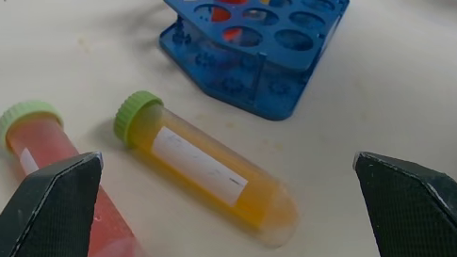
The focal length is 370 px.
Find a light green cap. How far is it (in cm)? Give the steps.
Position in the image: (140, 99)
Endpoints: (117, 135), (150, 93)
Apparent size = sqrt((150 - 117)^2 + (135 - 93)^2) = 53 px
Actual size: about 3.2 cm
Depth = focal length * actual size / apparent size = 370 * 3.2 / 53 = 22.3 cm
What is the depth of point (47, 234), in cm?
6.8
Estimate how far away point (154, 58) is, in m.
0.30
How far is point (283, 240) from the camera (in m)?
0.19
